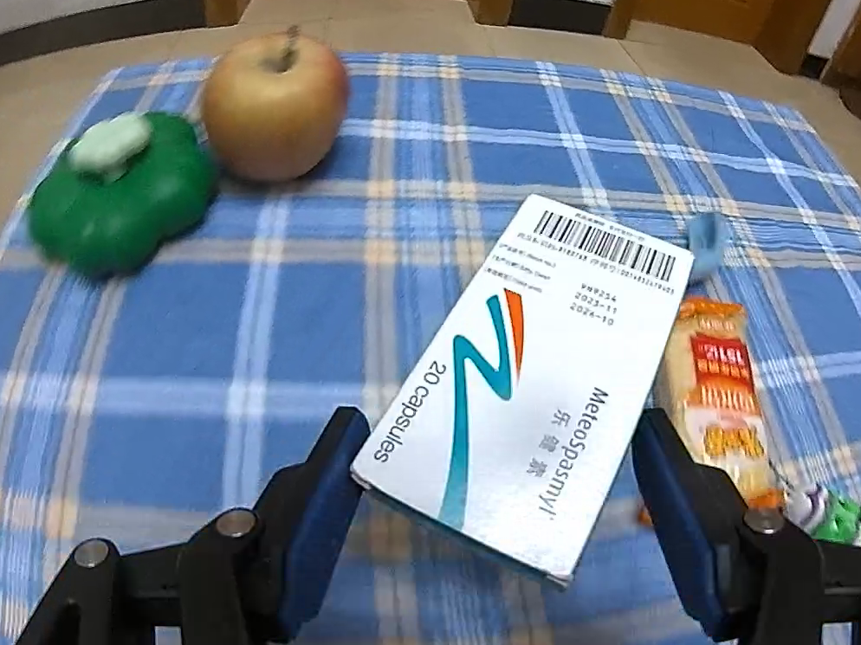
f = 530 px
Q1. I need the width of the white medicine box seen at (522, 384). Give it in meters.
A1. 0.048 m.

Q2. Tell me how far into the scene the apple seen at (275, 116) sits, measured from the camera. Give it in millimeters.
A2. 195 mm.

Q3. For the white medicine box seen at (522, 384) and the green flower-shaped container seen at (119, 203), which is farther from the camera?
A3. The green flower-shaped container.

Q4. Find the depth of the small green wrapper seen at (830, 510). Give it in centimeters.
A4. 15.5 cm.

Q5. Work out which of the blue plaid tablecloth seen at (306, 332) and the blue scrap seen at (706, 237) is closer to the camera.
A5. The blue plaid tablecloth.

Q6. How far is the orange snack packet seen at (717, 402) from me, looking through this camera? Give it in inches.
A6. 6.8 in.

